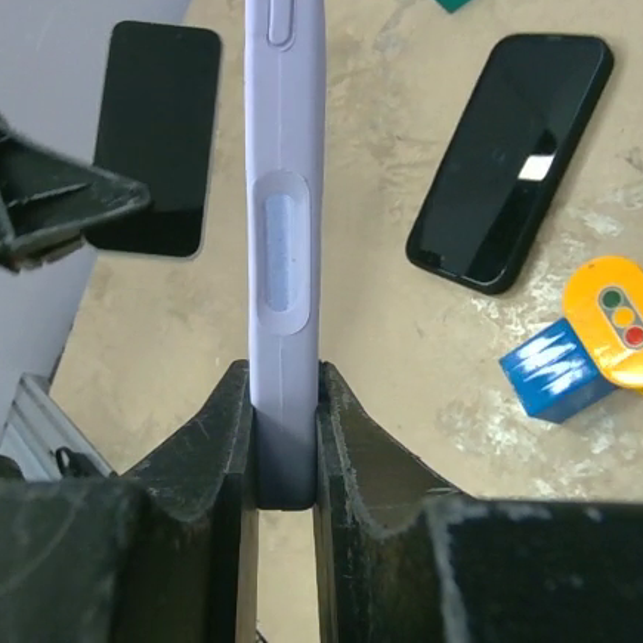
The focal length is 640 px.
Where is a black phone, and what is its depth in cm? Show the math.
Position in the image: (549, 70)
Edges: (451, 280), (563, 34)
Size in the image = √((563 − 451)² + (280 − 34)²) = 270 px
Actual size ≈ 15.0 cm
Depth = focal length × actual size ÷ size in the image = 640 × 15.0 ÷ 270 = 35.6 cm
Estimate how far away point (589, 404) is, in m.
0.302
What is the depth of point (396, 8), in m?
0.477
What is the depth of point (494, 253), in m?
0.354
